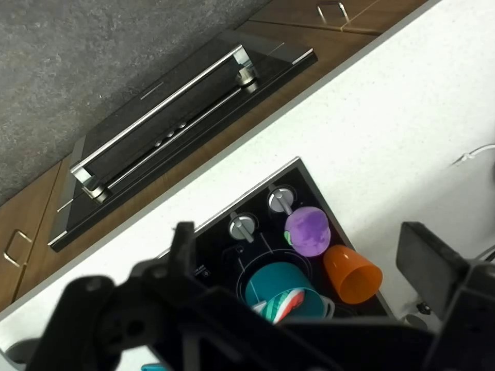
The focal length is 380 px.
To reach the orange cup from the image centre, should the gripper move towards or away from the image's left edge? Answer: away from
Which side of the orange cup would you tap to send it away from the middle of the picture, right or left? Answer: left
